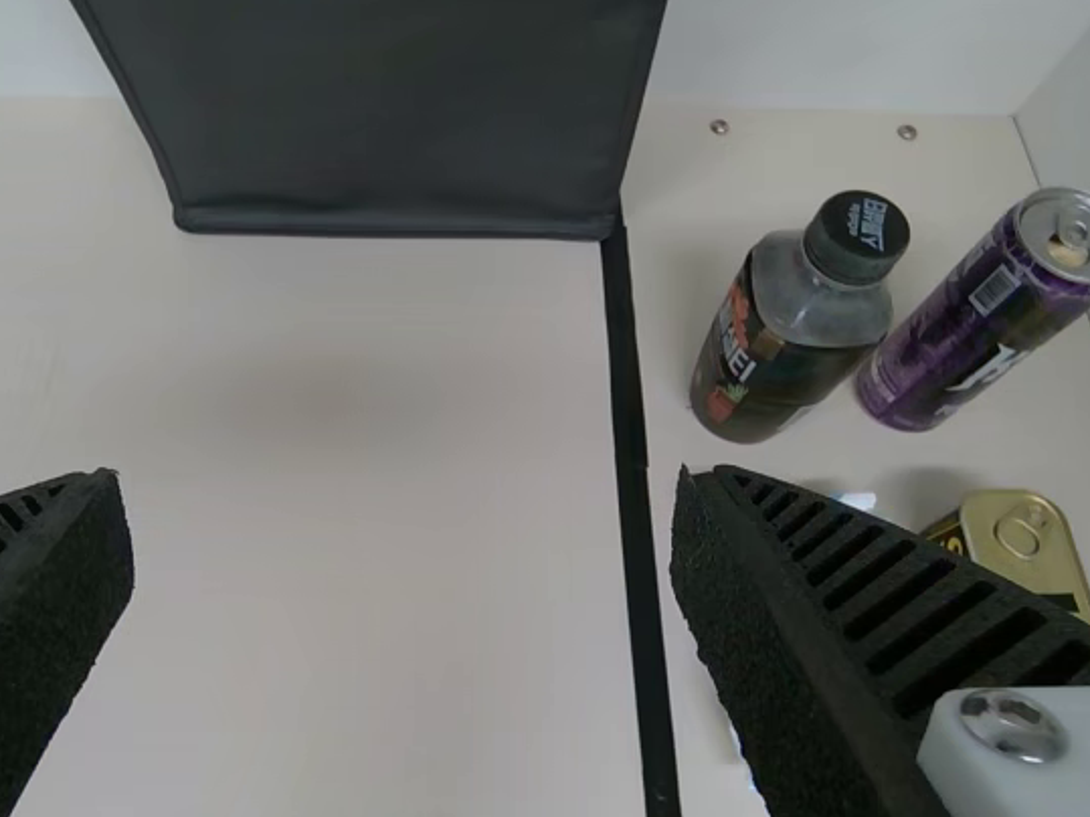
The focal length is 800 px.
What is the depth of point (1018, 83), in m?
0.59
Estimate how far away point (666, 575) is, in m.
0.45
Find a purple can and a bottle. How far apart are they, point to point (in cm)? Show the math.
Purple can: pixel (1034, 274), depth: about 36.4 cm
Bottle: pixel (805, 310), depth: about 37.1 cm
Difference in the image plane: about 10.5 cm
Depth difference = 37.1 - 36.4 = 0.7 cm
Distance = sqrt(difference in the image plane^2 + depth difference^2) = sqrt(10.5^2 + 0.7^2) = 10.5 cm
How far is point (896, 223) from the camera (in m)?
0.35
